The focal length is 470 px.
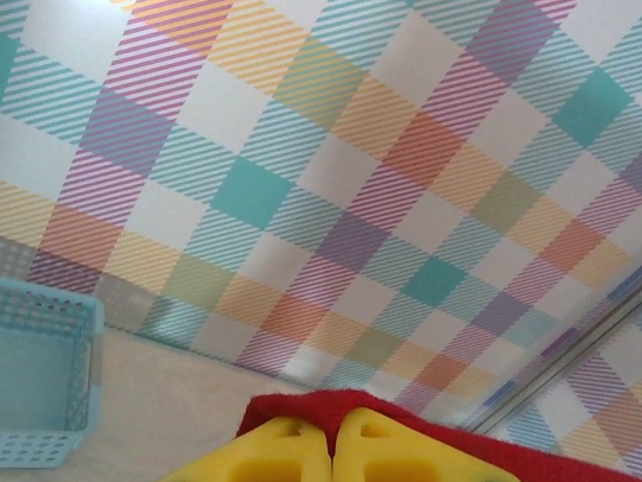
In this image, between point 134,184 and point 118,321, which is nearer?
point 134,184

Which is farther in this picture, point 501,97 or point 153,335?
point 153,335

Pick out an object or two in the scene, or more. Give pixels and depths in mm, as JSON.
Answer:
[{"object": "basket", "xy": [16, 448], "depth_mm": 468}]

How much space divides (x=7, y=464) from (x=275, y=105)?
50.1 centimetres

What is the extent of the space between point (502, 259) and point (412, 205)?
0.210m

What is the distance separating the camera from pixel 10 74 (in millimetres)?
525

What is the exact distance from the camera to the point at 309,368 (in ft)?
2.841

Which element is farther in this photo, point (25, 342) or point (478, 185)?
point (478, 185)

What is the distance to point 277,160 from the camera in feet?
2.064

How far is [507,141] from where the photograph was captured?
2.175 feet

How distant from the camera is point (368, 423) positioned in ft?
0.263

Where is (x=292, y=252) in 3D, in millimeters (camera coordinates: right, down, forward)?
(-43, 18, 715)

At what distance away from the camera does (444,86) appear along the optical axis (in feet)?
1.984

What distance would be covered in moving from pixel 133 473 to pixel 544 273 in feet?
2.358

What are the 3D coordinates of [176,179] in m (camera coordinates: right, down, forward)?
(-0.191, -0.081, 0.623)

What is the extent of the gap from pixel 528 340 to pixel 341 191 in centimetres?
53.6

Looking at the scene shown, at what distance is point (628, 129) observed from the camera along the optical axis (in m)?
0.680

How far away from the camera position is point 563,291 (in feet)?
2.805
